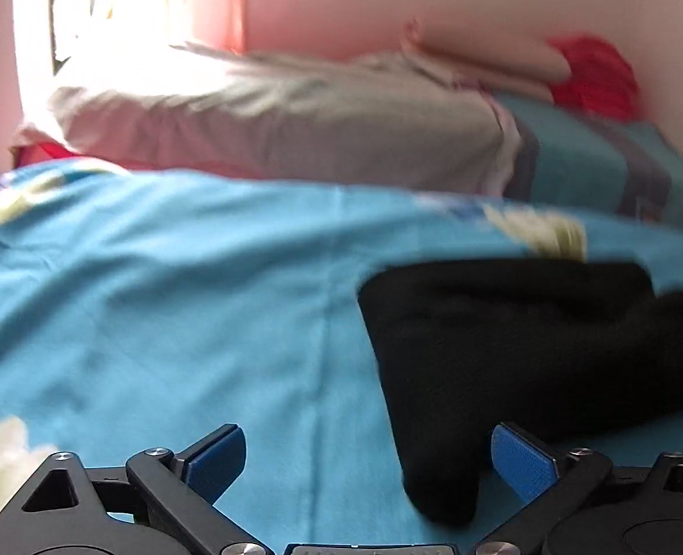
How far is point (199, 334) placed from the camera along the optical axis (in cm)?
28.9

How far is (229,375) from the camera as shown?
26.8 cm

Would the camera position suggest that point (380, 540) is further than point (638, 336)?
No

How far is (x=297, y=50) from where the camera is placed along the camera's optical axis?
127.5 centimetres

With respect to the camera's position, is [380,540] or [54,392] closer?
[380,540]

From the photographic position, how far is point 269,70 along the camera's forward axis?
0.963 meters

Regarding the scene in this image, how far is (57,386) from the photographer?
0.236 m

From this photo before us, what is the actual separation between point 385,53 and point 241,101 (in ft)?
1.663

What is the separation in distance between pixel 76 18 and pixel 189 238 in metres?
2.080

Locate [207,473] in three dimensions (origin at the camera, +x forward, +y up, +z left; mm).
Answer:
(108, -54, 39)

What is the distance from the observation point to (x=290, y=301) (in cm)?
32.3

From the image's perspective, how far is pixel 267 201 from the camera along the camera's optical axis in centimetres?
41.2

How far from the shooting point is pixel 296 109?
0.791m

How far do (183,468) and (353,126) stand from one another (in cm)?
77.7

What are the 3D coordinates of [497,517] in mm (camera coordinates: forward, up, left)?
(199, -130, -85)

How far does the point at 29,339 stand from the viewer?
0.259 meters

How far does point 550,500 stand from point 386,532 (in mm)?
153

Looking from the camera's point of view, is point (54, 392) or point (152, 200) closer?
point (54, 392)

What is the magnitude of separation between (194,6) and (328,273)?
53.09 inches

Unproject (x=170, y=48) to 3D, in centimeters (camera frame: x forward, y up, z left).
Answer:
(103.6, 66.0, 49.2)

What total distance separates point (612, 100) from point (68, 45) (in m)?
2.257

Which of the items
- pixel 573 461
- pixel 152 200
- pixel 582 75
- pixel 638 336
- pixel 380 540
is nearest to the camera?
pixel 573 461

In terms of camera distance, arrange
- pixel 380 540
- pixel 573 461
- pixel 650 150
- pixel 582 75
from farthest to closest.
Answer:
pixel 582 75 > pixel 650 150 > pixel 380 540 > pixel 573 461
